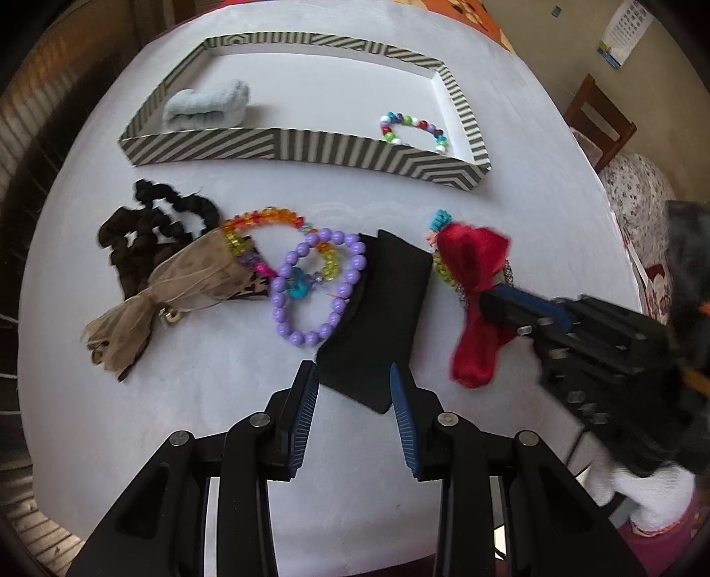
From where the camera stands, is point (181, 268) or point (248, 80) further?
point (248, 80)

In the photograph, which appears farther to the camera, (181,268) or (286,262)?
(286,262)

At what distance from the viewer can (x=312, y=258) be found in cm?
18.2

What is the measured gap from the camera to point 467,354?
0.538 feet

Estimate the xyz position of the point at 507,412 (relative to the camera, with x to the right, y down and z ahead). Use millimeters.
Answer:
(125, 94, 185)

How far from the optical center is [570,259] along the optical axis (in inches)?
9.93

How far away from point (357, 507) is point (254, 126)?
0.320 metres

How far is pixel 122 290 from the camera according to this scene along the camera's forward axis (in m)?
0.137

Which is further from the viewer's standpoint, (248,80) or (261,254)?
(248,80)

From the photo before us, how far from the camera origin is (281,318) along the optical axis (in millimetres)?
160

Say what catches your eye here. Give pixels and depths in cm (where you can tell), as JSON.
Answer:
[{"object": "tray", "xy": [301, 148], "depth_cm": 18.5}, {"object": "cloth roll", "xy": [206, 108], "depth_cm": 16.1}, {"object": "bracelet", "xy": [415, 131]}]

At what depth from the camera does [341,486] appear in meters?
0.147

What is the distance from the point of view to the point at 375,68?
26.8 centimetres

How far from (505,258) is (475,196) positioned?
0.104 meters

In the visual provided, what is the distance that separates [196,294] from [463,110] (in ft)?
1.018

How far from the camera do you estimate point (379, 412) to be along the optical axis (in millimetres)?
149

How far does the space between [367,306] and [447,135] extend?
229 millimetres

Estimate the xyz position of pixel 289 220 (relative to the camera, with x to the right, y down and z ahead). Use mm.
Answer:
(-47, -54, 183)
